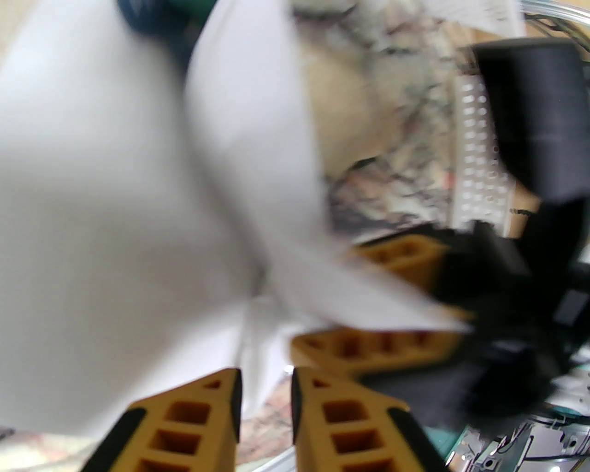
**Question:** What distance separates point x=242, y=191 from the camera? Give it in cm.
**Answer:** Around 11.2 cm

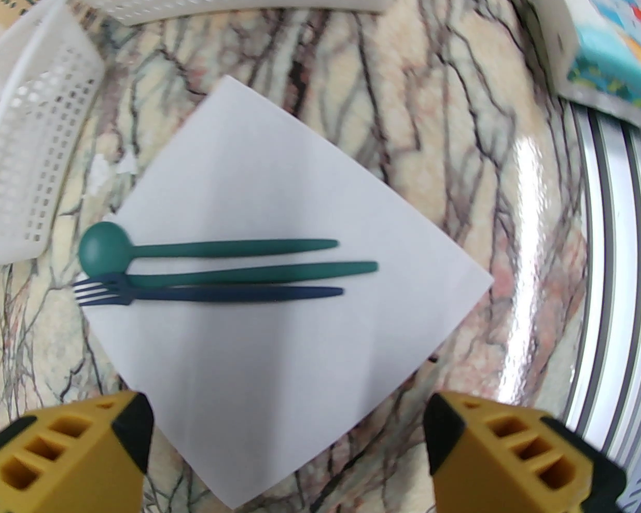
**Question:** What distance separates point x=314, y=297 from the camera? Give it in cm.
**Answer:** Around 16.7 cm

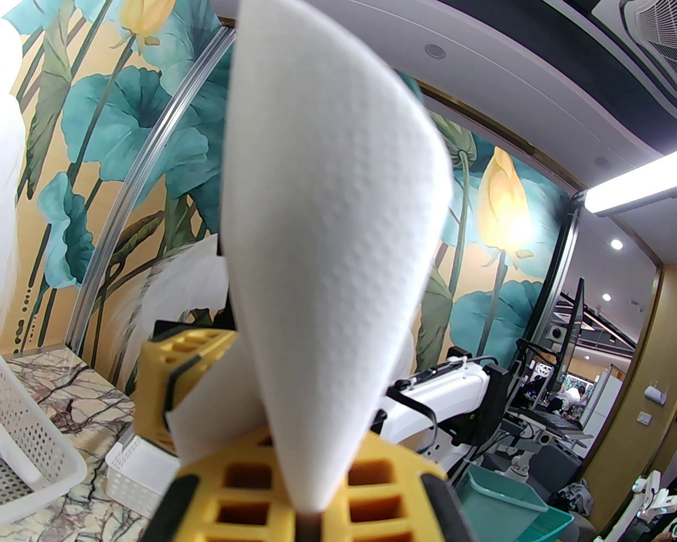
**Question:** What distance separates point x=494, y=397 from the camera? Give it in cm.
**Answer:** Around 35.6 cm

